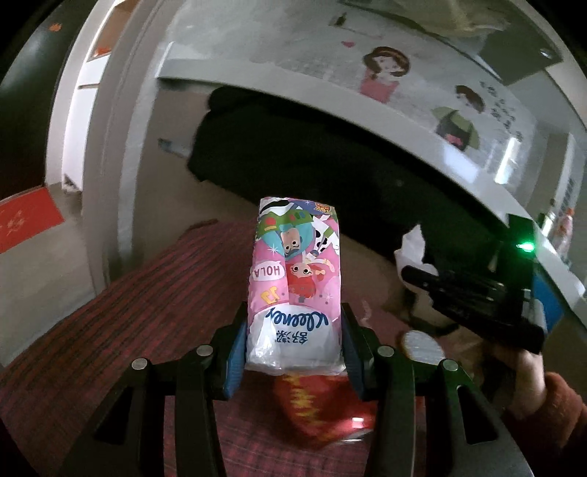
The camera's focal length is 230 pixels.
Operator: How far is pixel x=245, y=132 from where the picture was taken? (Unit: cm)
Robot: 35cm.
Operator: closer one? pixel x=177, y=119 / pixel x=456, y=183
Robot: Pixel x=456, y=183.
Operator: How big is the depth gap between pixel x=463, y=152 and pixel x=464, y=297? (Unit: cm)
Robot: 56cm.
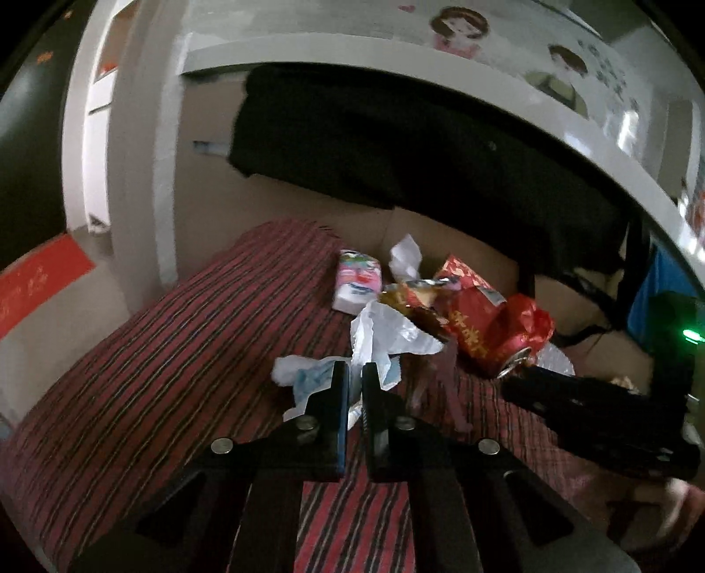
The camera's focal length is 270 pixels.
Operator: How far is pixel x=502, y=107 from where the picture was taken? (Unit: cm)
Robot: 24cm.
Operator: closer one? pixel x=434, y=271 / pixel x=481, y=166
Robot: Pixel x=481, y=166.
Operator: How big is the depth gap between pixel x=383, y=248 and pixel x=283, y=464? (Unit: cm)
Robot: 35cm.
